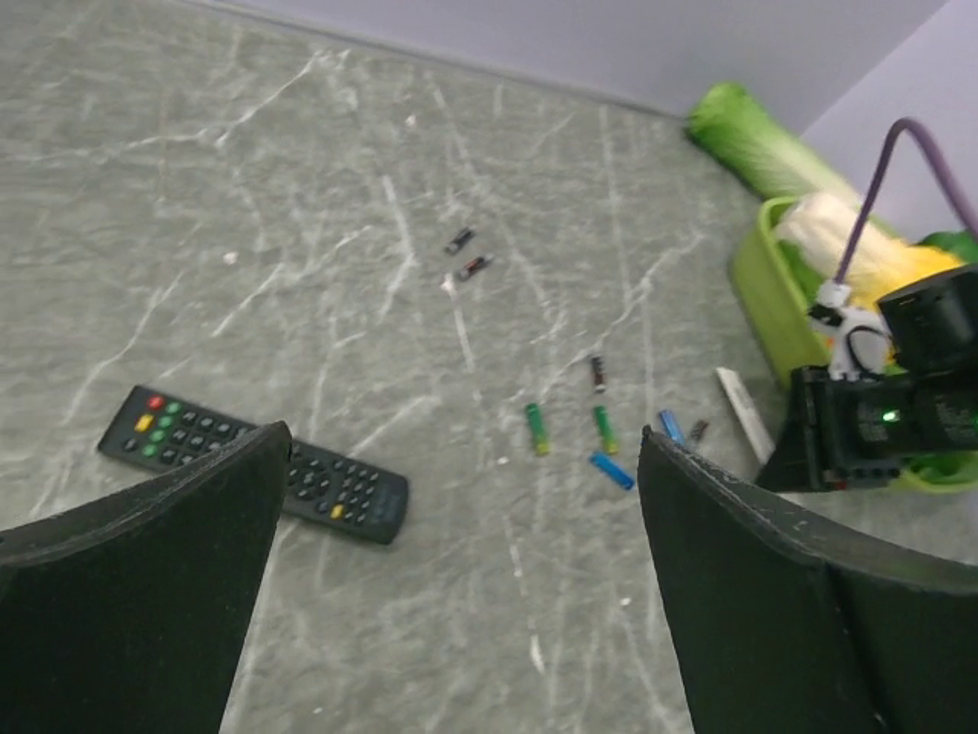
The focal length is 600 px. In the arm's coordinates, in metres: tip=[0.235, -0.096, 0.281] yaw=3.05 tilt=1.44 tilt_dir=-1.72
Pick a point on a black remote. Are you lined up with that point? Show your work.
Black remote: at (158, 431)
Where the gripper would land if lowered vertically: (291, 608)
Offset right in the picture ≈ -0.098 m
Offset up in the picture ≈ 0.090 m
Picture right, in the arm's axes = (cos(yaw), sin(yaw)) = (cos(3.05), sin(3.05)) = (-0.996, 0.091)
Picture up, in the arm's axes = (-sin(yaw), cos(yaw)) = (-0.091, -0.996)
Move = offset right · picture right + offset up · picture up = -0.098 · (-0.996, 0.091) + 0.090 · (-0.091, -0.996) = (0.089, -0.099) m
Target = tip + move = (0.235, -0.096) + (0.089, -0.099) = (0.324, -0.195) m
Distance to move = √(0.089² + (-0.099)²) = 0.133 m
Lined up (within 0.02 m)? 0.133 ≥ 0.02, so no
